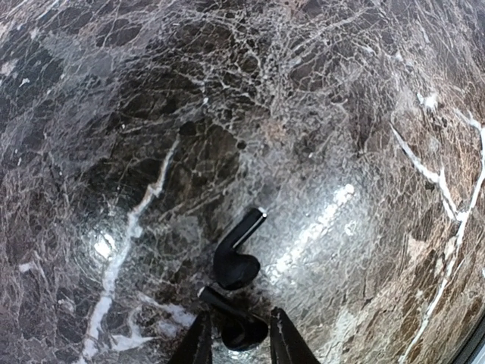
end effector lateral offset to the small dark earbud at (236,269): 0.2 centimeters left.
depth reading for the small dark earbud at (236,269): 8.4 centimeters.
the small dark earbud at (236,269) height off gripper centerline, wrist view: 2.6 centimeters up.
